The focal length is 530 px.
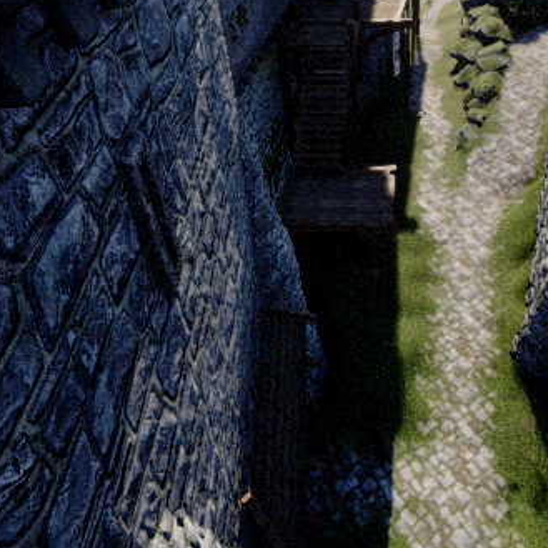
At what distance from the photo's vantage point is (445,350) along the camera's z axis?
17158mm

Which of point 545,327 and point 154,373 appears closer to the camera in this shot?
point 154,373

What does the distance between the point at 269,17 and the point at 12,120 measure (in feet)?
59.4

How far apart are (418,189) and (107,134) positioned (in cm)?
1976

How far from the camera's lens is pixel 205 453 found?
777 cm

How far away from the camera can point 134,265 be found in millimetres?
5483

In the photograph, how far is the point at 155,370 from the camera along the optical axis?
19.6ft

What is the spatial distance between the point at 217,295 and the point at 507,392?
10.7 meters

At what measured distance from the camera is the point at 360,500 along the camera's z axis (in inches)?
575

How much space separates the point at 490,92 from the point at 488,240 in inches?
406

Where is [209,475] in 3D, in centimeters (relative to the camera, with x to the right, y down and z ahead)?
(-78, 261, 789)

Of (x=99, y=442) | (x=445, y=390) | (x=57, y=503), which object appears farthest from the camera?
(x=445, y=390)

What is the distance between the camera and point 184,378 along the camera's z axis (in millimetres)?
6945

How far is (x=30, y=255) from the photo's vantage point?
376cm

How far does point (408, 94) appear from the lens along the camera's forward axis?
97.0 feet

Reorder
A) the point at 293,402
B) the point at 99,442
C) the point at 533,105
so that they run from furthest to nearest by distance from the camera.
the point at 533,105 → the point at 293,402 → the point at 99,442

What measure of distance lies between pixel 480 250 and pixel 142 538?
17156mm

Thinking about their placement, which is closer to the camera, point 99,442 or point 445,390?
point 99,442

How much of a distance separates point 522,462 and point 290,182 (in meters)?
11.5

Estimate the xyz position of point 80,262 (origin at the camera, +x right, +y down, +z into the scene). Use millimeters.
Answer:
(-1436, -132, 4422)

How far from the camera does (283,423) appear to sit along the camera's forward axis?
11.4 meters

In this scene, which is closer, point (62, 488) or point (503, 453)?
point (62, 488)

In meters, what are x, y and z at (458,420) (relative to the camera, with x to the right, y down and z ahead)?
(5.41, 4.17, 15.56)
